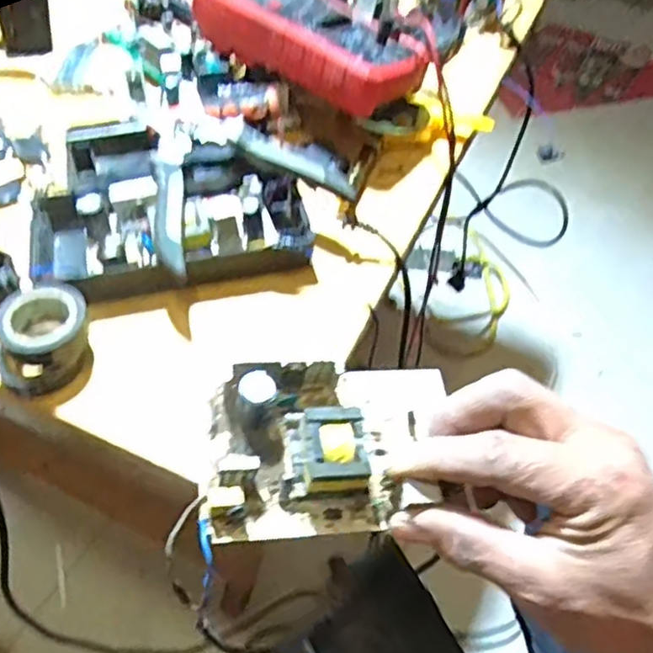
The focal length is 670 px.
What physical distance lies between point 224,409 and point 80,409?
4.39 inches

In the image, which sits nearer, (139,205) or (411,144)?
(139,205)

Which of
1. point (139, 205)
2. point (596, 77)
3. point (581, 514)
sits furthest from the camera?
point (596, 77)

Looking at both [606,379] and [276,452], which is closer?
[276,452]

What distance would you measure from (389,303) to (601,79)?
2.939 ft

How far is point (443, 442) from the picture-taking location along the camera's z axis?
11.31 inches

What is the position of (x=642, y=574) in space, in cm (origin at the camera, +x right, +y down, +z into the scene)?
(11.7, 9.1, 25.4)

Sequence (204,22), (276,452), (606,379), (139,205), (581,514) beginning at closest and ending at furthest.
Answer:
(581,514) → (276,452) → (139,205) → (204,22) → (606,379)

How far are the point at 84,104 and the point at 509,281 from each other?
2.730 feet

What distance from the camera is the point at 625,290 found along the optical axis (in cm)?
108.4

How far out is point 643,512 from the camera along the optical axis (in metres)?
0.255

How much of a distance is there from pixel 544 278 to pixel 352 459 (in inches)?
36.90

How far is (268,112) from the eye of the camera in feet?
1.605

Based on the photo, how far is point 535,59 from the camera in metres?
1.655

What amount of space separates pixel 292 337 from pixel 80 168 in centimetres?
22.3

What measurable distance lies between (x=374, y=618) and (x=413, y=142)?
1.155 ft

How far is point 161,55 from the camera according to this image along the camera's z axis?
550mm

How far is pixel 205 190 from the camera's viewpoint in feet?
1.581

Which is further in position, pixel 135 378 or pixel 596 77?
pixel 596 77

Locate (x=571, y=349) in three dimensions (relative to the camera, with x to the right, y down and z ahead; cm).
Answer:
(40.8, 3.8, 113.3)

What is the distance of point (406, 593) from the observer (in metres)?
0.375

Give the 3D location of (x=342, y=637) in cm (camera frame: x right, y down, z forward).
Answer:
(0.9, 16.4, 36.0)

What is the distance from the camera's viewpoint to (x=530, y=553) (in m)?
0.268
